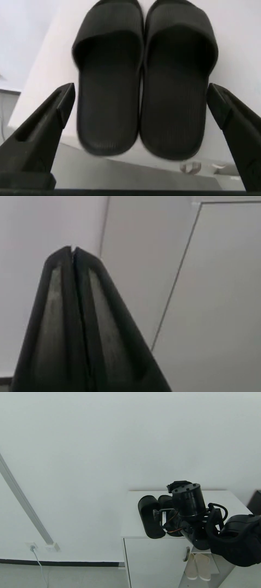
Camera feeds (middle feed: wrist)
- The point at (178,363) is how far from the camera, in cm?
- about 49.5 cm
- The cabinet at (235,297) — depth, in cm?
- about 42.7 cm
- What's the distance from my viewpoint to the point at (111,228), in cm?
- about 59.4 cm
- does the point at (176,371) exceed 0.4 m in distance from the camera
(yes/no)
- yes
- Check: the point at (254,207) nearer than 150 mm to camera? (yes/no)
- no
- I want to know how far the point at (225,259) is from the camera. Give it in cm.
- about 38.0 cm
